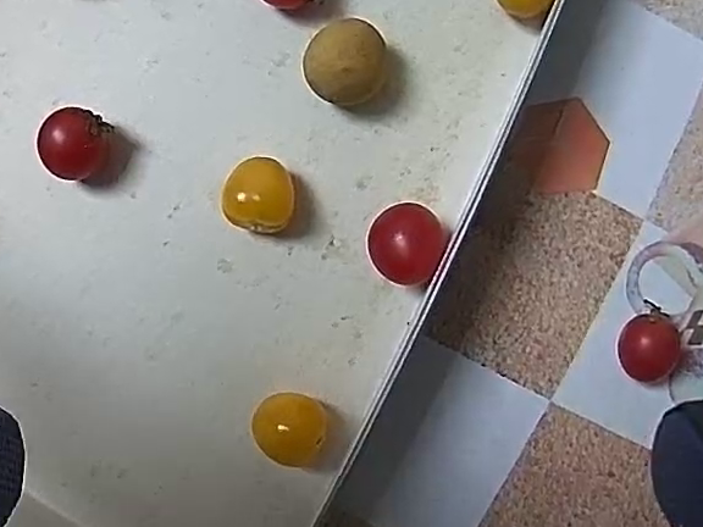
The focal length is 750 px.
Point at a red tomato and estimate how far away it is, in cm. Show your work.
Position in the image: (77, 145)
Edges: (63, 180), (87, 108)
Apparent size = sqrt((87 - 63)^2 + (180 - 108)^2) = 76 px
Real size: about 2.4 cm
Distance from the camera = focal length * real size / apparent size = 750 * 2.4 / 76 = 23.7 cm
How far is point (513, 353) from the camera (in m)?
0.225
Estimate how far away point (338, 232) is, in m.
0.229
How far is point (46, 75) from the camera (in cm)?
24.5
